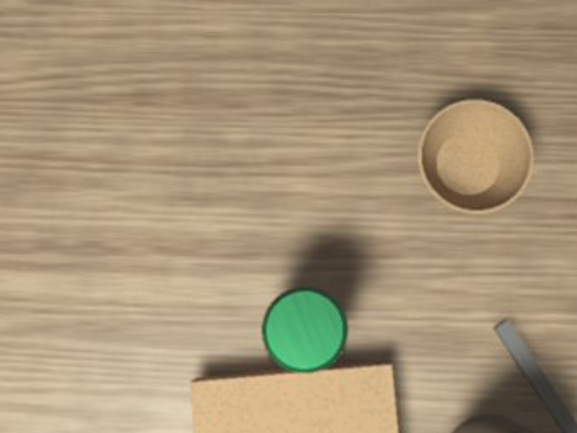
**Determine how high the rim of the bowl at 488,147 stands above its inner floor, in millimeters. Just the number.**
40

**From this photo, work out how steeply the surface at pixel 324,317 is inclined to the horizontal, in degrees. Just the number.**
0

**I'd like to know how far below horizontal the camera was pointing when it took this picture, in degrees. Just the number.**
84

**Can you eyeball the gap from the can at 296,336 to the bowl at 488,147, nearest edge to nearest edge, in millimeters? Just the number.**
124

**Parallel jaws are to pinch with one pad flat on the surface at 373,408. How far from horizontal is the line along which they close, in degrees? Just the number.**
90

